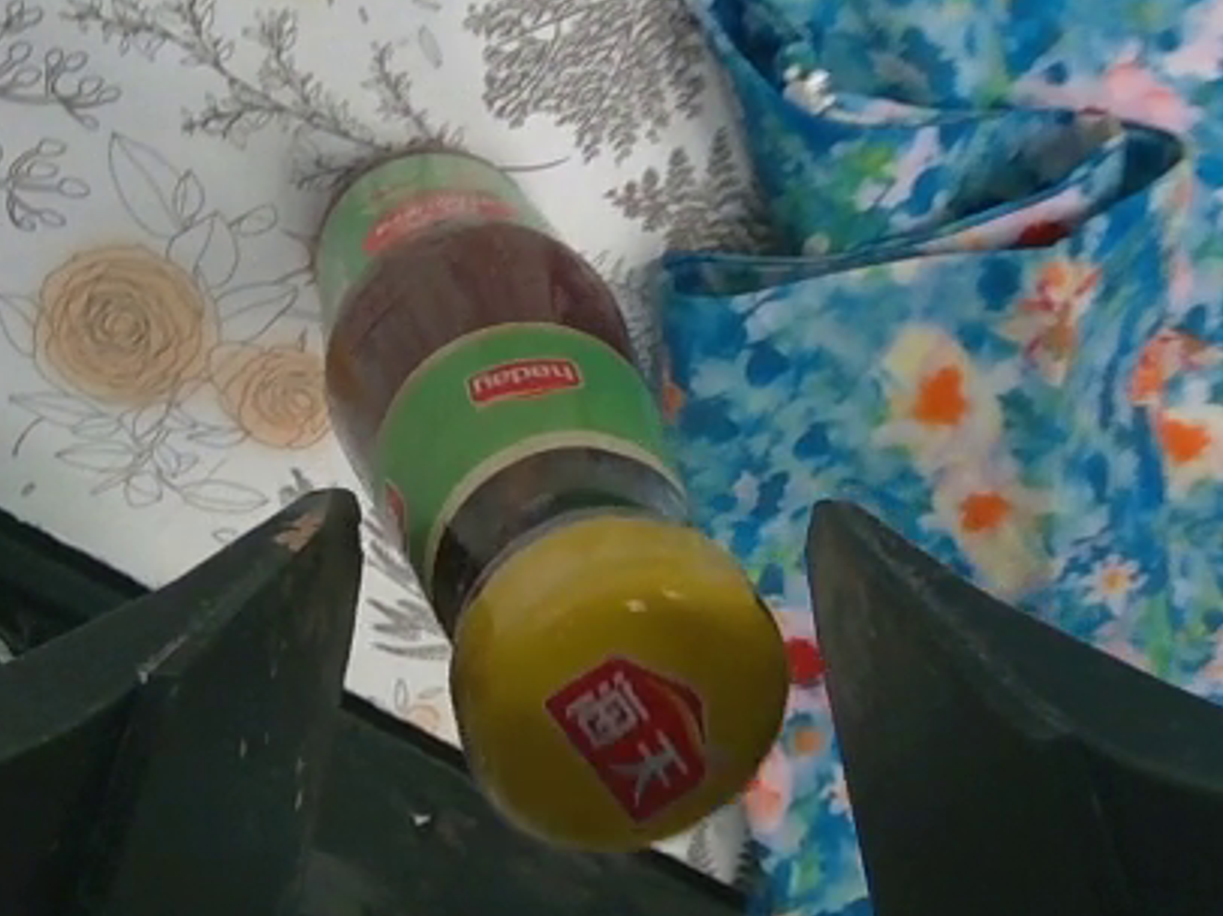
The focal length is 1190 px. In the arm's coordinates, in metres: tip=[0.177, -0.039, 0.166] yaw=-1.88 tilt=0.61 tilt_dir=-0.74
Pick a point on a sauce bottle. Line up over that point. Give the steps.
Sauce bottle: at (619, 649)
Going straight down, the gripper lands at: (580, 524)
Error right in the picture ≈ -0.007 m, ignoring height (the point only appears right of the landing spot because of the viewpoint)
Error up in the picture ≈ 0.006 m, ignoring height (the point only appears below the landing spot because of the viewpoint)
Picture right, in the arm's axes = (cos(yaw), sin(yaw)) = (cos(-1.88), sin(-1.88)) = (-0.304, -0.953)
Picture up, in the arm's axes = (-sin(yaw), cos(yaw)) = (0.953, -0.304)
Move = error right × picture right + error up × picture up = -0.007 × (-0.304, -0.953) + 0.006 × (0.953, -0.304) = (0.008, 0.005) m
New position = tip + move = (0.177, -0.039) + (0.008, 0.005) = (0.185, -0.034) m
Distance to move = √(0.008² + 0.005²) = 0.009 m
Lined up before the move (within 0.02 m)? 0.009 < 0.02, so yes
